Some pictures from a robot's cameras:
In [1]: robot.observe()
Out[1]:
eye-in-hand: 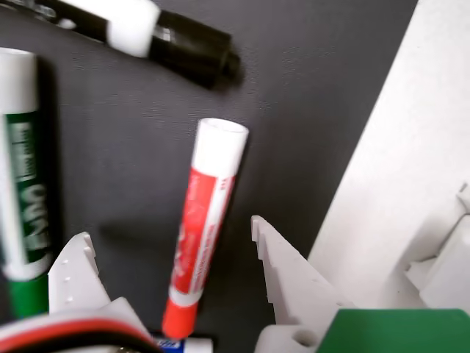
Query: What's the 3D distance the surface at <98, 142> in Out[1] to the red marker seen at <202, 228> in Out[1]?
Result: 6cm.
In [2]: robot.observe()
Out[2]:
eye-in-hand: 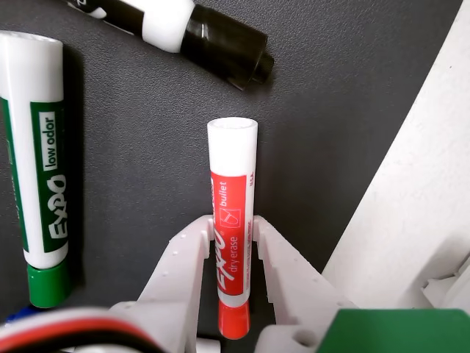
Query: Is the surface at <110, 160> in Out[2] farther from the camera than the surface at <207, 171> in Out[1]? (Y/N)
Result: Y.
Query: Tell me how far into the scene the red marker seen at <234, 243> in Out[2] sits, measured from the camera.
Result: 10cm.
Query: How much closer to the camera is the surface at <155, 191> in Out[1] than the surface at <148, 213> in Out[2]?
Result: 2cm.
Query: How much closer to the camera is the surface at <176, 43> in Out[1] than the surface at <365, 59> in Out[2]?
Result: 2cm.
